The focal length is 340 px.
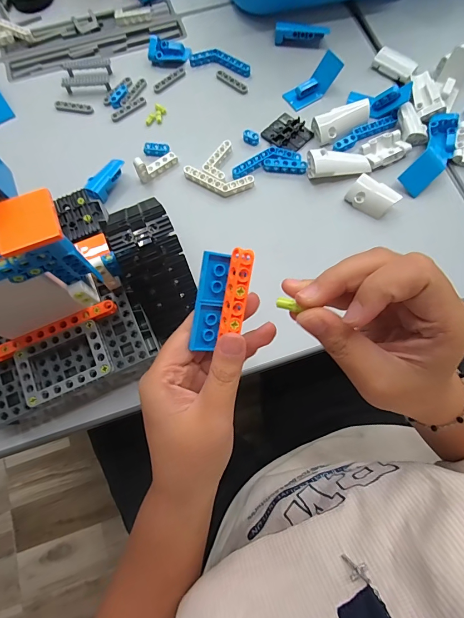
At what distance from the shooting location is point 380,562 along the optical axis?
207 millimetres

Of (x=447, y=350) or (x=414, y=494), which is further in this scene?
(x=414, y=494)

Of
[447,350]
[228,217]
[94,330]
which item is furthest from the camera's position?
[228,217]

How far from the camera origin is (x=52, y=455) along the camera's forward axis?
0.875 m

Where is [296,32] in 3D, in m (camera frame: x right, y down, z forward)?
(0.081, -0.351, 0.436)

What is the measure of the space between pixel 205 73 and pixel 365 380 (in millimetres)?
437

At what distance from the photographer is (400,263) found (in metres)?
0.153

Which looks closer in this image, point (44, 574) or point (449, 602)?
point (449, 602)

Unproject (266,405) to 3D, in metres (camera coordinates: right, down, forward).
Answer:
(0.058, 0.161, 0.573)

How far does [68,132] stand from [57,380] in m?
0.309

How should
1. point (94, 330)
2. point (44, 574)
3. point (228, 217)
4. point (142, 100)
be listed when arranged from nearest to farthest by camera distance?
point (94, 330)
point (228, 217)
point (142, 100)
point (44, 574)

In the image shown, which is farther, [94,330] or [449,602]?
[94,330]

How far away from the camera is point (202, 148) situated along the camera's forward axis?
0.408 m

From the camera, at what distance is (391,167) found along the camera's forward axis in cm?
39.5

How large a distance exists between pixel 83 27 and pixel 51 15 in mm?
50

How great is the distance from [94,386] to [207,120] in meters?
0.336

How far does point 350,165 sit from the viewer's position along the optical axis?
1.256 feet

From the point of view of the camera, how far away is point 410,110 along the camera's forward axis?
0.398 m

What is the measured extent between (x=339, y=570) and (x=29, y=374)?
0.264 metres

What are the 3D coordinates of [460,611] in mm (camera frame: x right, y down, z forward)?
(108, 143, 163)

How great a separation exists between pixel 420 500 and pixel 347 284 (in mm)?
157

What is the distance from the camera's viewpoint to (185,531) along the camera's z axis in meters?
0.218

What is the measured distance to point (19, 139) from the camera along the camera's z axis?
0.415m
